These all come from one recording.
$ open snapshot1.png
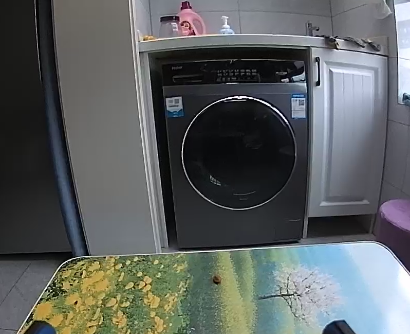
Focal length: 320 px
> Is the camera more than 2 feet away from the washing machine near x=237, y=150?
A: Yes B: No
A: Yes
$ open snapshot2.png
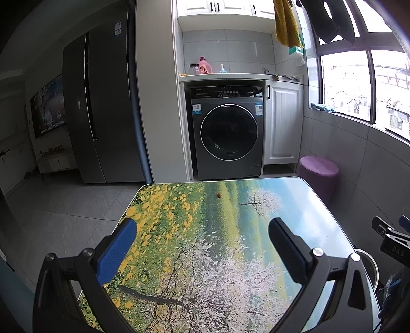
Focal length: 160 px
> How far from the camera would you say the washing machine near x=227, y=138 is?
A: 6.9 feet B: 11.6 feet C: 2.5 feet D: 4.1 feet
D: 4.1 feet
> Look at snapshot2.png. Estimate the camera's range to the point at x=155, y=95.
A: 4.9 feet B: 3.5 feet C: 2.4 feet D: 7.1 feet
B: 3.5 feet
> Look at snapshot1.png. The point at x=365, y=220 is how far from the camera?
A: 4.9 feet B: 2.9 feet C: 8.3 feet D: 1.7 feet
A: 4.9 feet
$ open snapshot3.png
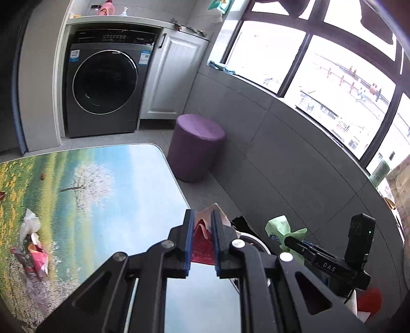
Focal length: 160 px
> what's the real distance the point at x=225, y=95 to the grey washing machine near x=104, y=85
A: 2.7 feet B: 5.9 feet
A: 2.7 feet
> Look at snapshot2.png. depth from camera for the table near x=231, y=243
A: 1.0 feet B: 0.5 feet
A: 1.0 feet
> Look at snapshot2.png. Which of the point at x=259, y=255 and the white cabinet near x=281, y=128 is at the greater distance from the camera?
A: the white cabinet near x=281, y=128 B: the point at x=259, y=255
A: the white cabinet near x=281, y=128
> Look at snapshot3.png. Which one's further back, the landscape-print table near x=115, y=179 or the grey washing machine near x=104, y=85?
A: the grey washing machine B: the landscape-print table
A: the grey washing machine
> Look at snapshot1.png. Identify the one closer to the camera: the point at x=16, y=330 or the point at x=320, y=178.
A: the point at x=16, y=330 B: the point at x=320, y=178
A: the point at x=16, y=330
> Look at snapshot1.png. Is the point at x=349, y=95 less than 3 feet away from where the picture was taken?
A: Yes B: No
B: No
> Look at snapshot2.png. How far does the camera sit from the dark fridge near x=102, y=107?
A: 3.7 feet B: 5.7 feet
A: 3.7 feet
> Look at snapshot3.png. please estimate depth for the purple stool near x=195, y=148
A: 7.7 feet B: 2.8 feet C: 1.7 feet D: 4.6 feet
B: 2.8 feet
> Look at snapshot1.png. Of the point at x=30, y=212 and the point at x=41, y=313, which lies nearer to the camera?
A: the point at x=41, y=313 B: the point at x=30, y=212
A: the point at x=41, y=313
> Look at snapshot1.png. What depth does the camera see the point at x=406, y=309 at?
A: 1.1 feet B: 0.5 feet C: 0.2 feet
A: 1.1 feet
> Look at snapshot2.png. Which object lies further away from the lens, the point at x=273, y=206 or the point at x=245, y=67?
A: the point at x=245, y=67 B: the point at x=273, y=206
A: the point at x=245, y=67
